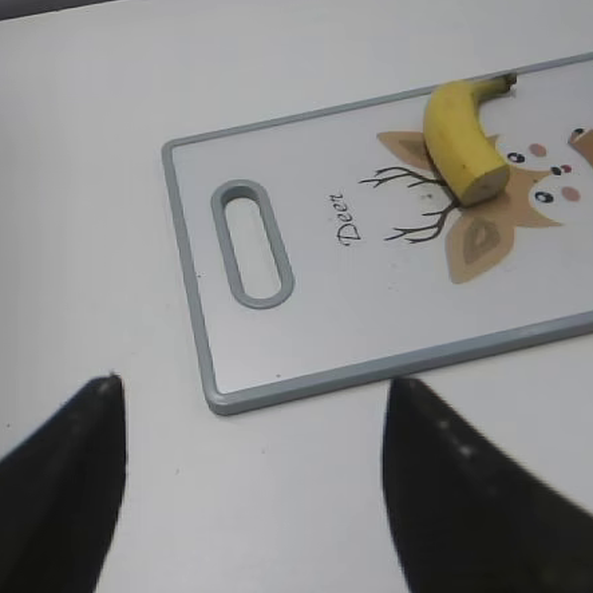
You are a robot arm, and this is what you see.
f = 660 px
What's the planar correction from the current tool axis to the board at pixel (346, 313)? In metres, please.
Right by 0.057 m, down by 0.099 m

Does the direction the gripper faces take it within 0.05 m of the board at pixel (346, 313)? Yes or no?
No

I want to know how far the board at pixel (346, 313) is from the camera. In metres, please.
0.388 m

